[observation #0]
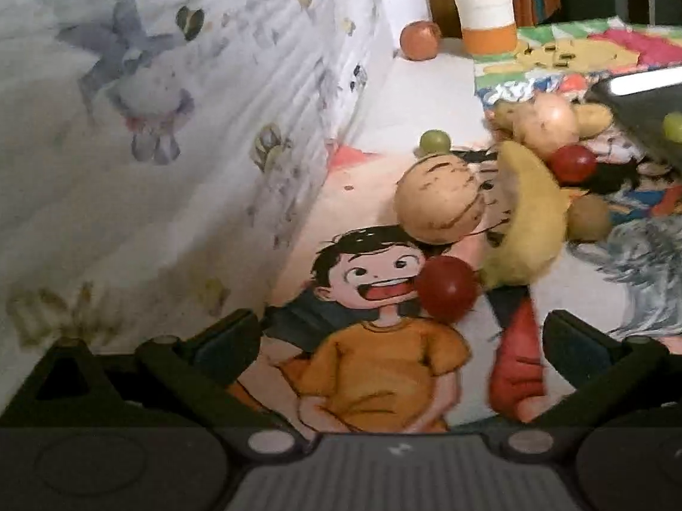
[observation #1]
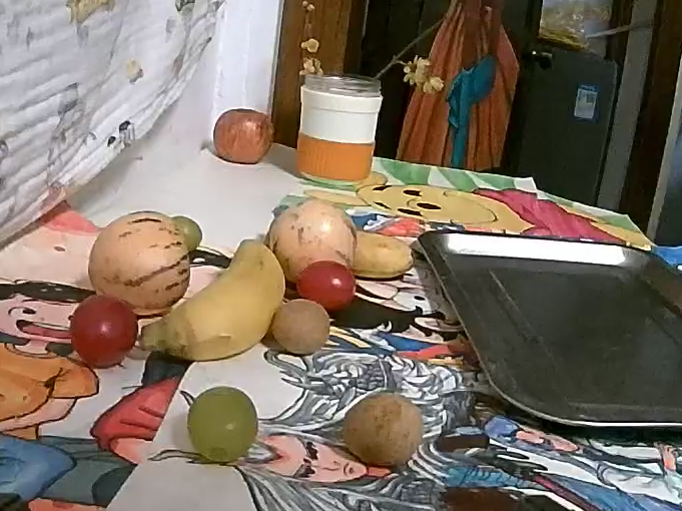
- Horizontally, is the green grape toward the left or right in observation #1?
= left
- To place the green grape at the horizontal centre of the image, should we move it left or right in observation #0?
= left
